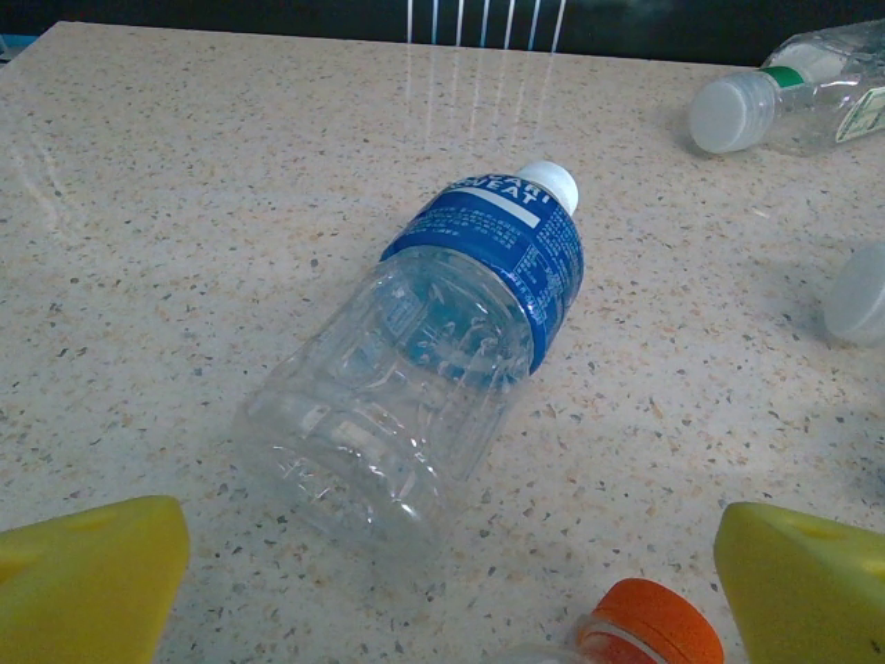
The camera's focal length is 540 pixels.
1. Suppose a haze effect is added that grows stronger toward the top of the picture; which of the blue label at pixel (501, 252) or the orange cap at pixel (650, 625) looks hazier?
the blue label
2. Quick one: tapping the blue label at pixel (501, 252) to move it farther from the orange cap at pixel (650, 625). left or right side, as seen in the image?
right
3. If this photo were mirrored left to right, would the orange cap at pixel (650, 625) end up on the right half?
no
